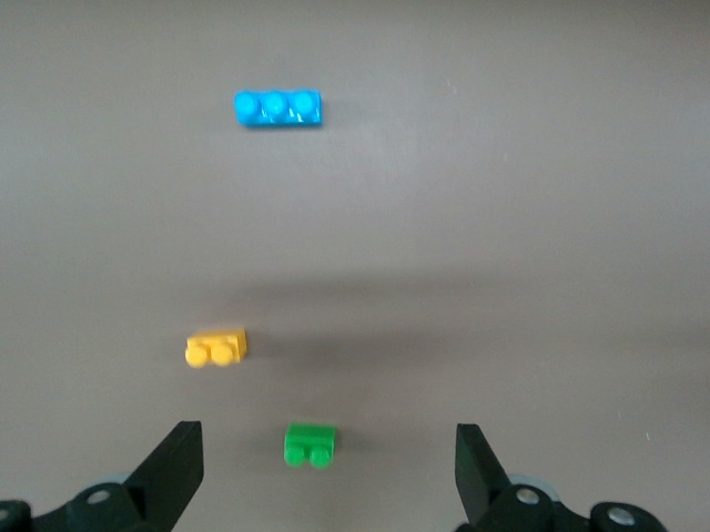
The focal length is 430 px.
From the look of it, the spot at (279, 504) is 0.61 meters from the camera.
distance from the green two-stud brick located at (311, 443) to the spot at (635, 231) is roughly 0.50 meters
The z-distance from the camera to the green two-stud brick located at (311, 443) is 0.56 meters.
The vector from the spot at (356, 412) to the spot at (357, 279) has a length of 0.19 meters.
From where the picture was taken, the spot at (357, 279) is about 0.55 meters away.
